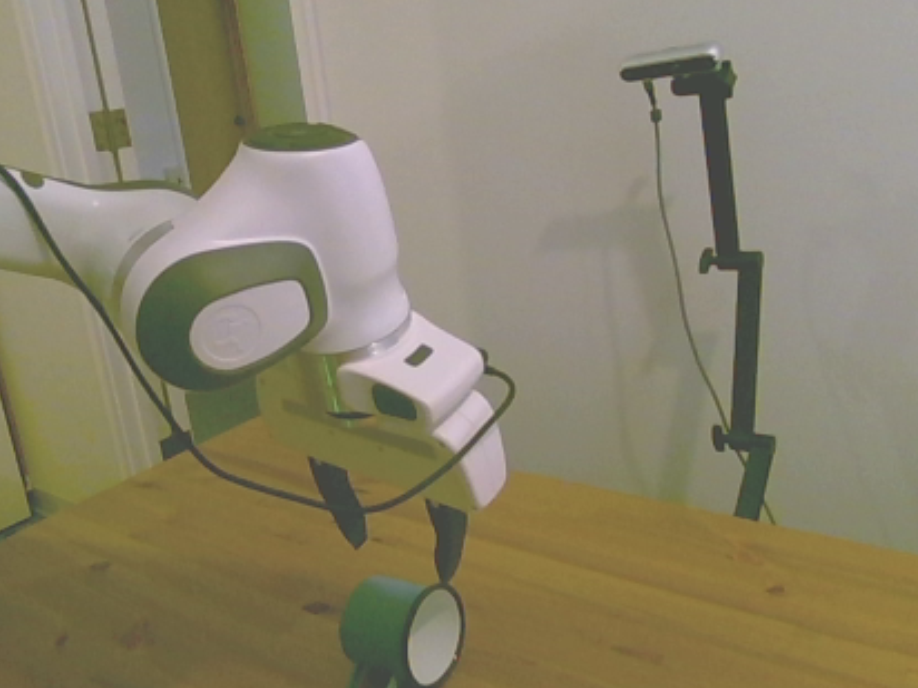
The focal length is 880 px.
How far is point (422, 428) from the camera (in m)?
0.552
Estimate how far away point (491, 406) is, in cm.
57.0
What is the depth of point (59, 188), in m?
0.540
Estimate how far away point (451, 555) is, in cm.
64.5
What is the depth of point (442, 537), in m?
0.628
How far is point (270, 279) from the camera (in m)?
0.483
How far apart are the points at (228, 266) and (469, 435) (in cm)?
18.7
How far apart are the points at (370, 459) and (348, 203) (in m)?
0.200
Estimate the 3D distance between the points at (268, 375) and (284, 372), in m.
0.018
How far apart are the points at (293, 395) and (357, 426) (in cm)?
6.0
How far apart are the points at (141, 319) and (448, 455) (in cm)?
21.0
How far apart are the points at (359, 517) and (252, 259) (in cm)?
29.7
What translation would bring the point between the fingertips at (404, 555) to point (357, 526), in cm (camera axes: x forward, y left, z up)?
1.3, 3.7, 2.0
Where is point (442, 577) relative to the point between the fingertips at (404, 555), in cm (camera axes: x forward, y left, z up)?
-3.6, -2.8, -0.7
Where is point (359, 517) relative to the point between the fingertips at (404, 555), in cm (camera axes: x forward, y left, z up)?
1.3, 3.5, 2.7
